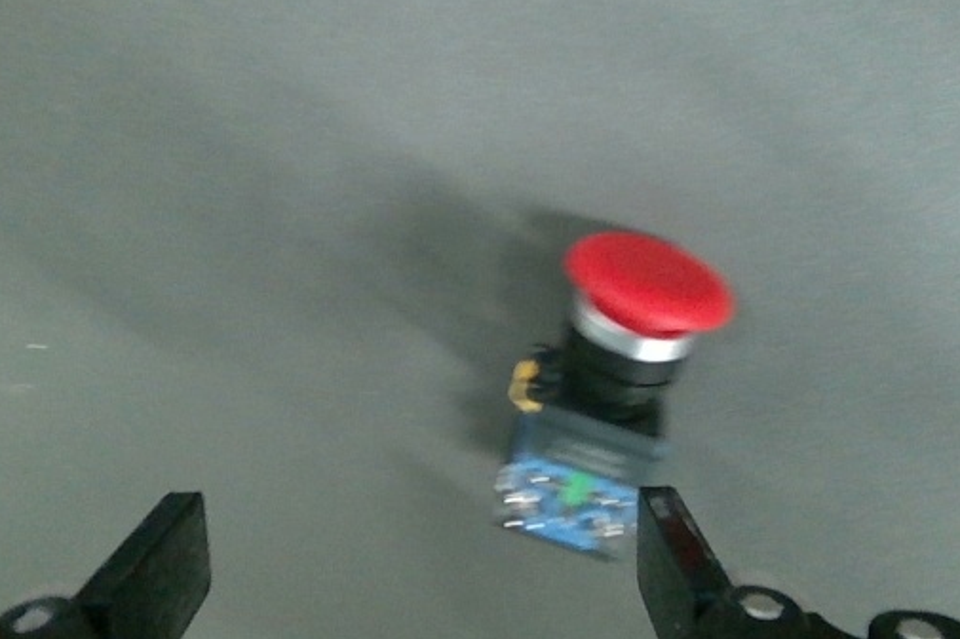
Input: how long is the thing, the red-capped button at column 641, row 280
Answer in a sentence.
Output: Judging from the image, the red-capped button at column 641, row 280 is about 3.9 cm long.
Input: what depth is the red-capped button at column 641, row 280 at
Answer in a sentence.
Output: The distance from the camera to the red-capped button at column 641, row 280 is 16.6 cm.
